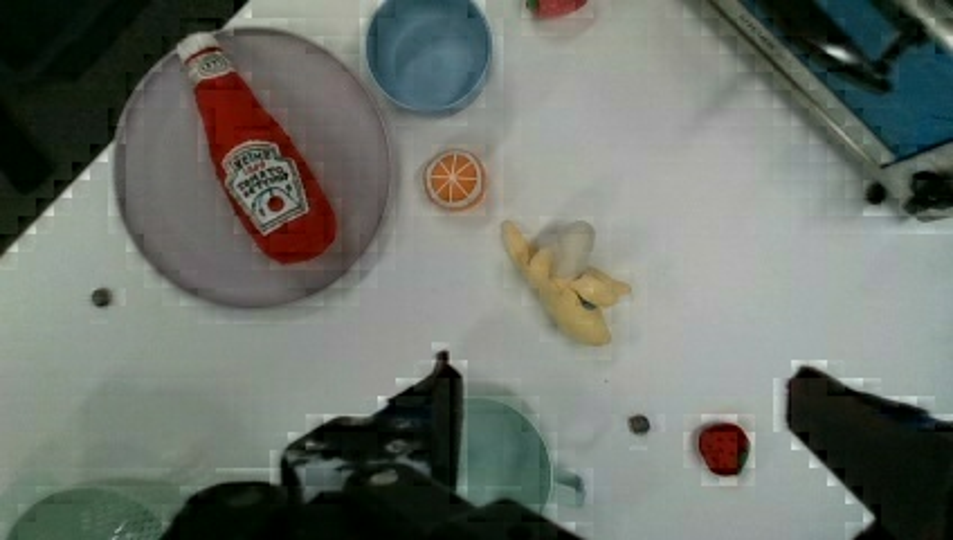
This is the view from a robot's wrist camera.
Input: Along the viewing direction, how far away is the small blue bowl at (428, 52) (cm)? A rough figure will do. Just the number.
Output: 60
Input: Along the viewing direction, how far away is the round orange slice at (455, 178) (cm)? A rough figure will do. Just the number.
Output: 60
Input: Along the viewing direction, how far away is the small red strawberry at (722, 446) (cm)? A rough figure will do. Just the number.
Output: 60
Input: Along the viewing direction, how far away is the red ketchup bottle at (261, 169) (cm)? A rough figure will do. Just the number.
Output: 53
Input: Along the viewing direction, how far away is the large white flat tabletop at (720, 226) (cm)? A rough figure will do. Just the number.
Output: 63
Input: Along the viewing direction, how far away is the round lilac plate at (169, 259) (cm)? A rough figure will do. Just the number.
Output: 59
